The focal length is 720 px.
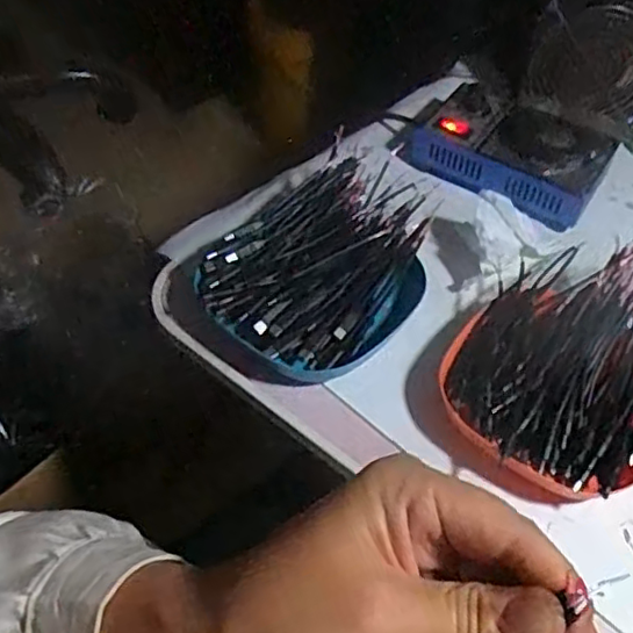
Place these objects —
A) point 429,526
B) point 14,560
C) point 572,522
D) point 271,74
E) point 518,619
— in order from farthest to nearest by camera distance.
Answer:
point 271,74, point 572,522, point 14,560, point 429,526, point 518,619

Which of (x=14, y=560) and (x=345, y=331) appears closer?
(x=14, y=560)

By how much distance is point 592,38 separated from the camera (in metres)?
0.60

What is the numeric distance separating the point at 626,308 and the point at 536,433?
0.11m

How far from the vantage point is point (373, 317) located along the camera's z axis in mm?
482

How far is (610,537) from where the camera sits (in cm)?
40.4

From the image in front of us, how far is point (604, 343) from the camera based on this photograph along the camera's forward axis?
447mm

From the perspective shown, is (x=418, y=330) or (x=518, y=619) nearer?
(x=518, y=619)

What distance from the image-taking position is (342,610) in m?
0.21

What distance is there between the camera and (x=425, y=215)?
52.5cm

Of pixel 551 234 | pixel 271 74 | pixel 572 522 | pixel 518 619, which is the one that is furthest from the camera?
pixel 271 74

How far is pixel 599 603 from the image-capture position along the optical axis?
1.250 ft

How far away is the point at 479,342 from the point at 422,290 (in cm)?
5.5

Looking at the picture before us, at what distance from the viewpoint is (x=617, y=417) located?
16.59 inches

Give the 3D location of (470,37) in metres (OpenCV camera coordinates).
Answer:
(0.201, -0.360, 0.912)

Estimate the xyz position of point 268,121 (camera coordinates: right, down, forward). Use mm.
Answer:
(-66, -283, 1051)

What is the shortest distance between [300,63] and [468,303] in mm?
530

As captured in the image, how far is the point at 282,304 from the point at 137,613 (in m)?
0.26

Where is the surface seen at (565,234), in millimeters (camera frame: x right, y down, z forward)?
(199, -66, 556)

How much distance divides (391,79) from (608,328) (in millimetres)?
625

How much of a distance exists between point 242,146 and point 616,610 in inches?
33.49

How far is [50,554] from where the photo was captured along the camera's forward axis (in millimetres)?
283

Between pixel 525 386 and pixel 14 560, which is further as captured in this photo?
pixel 525 386
